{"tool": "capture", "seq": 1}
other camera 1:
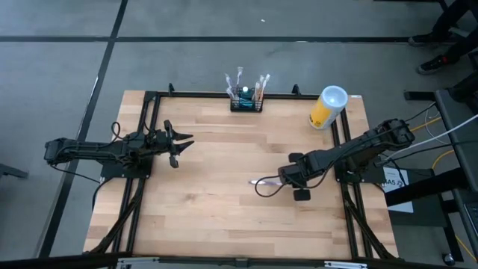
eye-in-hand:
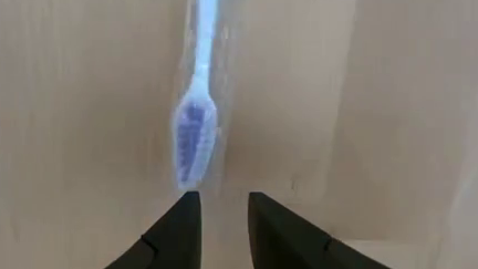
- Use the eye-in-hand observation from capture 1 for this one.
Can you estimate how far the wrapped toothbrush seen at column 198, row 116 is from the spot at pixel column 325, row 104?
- The distance separating the spot at pixel column 325, row 104 and the wrapped toothbrush seen at column 198, row 116 is roughly 1.7 inches.
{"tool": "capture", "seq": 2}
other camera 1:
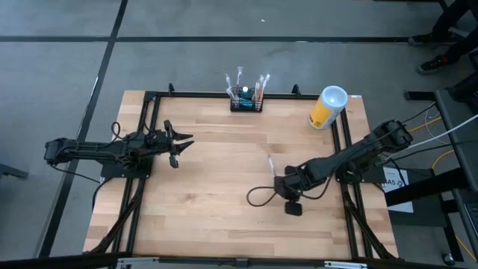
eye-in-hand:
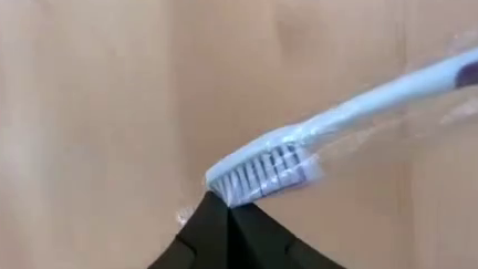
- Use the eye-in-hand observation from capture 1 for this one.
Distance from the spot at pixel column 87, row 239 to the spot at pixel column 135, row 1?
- The spot at pixel column 87, row 239 lies at a distance from the spot at pixel column 135, row 1 of about 3.3 inches.
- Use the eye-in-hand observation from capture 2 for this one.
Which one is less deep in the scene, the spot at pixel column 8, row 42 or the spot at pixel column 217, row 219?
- Of the spot at pixel column 8, row 42 and the spot at pixel column 217, row 219, nearest the camera position is the spot at pixel column 217, row 219.
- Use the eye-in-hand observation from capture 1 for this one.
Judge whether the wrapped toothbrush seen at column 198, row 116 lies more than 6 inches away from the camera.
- No.
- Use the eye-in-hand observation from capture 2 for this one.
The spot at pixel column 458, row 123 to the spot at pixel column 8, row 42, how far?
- The straight-line distance between the spot at pixel column 458, row 123 and the spot at pixel column 8, row 42 is 7.7 inches.
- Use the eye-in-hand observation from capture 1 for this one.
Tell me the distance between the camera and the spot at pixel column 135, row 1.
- The spot at pixel column 135, row 1 appears at a camera distance of 4.3 inches.
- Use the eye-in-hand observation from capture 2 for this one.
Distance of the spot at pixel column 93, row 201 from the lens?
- The scene depth at the spot at pixel column 93, row 201 is 6.4 inches.
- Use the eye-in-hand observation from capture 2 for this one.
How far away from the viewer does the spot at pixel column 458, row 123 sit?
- The camera sees the spot at pixel column 458, row 123 at a depth of 5.7 inches.
